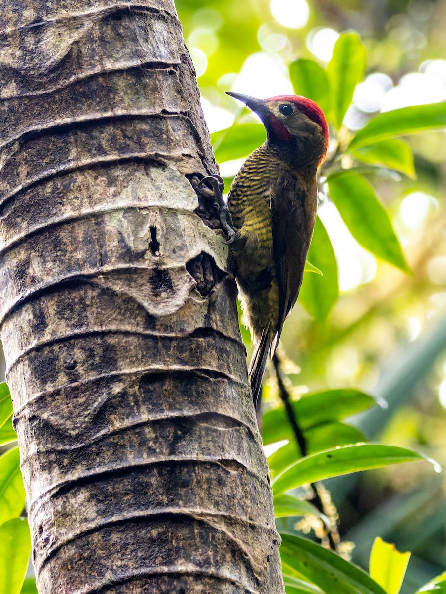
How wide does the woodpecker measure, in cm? 5.4cm
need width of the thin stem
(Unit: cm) 0.4cm
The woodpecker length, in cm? 19.5cm
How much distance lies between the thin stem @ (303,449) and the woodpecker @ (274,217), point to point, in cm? 15.3cm
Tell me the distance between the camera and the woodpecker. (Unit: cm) 63.6cm
